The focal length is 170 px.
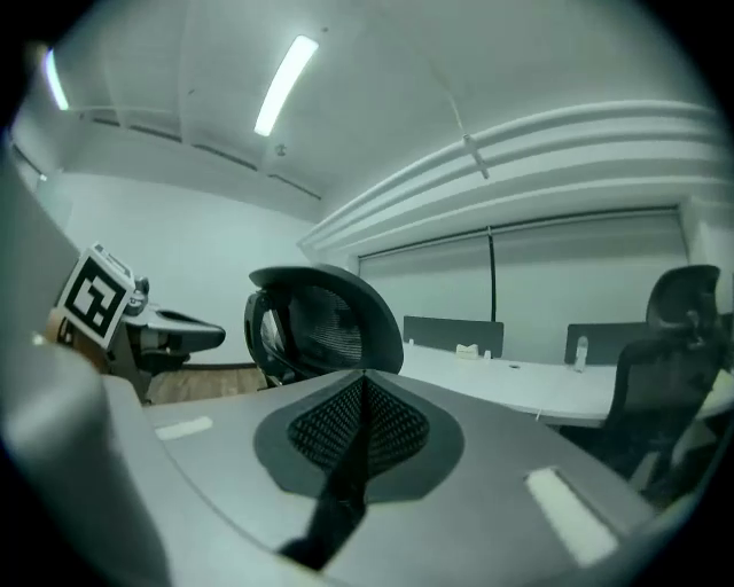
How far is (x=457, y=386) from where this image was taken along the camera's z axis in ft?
2.074

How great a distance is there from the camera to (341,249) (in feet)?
8.326

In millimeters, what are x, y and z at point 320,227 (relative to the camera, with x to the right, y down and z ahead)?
(-577, -764, 2020)

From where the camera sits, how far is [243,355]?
2025mm

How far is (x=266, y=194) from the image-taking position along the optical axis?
2.365 m

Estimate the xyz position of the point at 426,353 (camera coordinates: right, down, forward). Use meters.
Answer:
(0.406, 0.445, 1.135)

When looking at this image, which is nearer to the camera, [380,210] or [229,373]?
[380,210]

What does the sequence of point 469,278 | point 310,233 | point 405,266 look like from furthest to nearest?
1. point 310,233
2. point 405,266
3. point 469,278

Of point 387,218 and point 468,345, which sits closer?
point 468,345

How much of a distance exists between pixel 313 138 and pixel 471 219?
2.248m

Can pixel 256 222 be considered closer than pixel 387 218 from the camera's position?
No

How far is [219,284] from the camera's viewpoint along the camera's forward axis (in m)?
1.873

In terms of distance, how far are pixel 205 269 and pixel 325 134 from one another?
234.6 cm

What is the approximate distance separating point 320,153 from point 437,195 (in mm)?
1928

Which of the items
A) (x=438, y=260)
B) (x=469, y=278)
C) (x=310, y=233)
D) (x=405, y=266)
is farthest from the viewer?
(x=310, y=233)

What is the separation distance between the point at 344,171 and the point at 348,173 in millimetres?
67

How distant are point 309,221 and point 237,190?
1.267 metres

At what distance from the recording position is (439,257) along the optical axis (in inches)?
63.01

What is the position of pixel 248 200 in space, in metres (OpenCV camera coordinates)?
(-1.806, -1.361, 2.154)

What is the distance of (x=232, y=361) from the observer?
75.23 inches

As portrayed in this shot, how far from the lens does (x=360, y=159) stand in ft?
7.313

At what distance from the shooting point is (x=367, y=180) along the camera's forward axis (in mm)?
2179

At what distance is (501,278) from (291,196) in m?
3.206
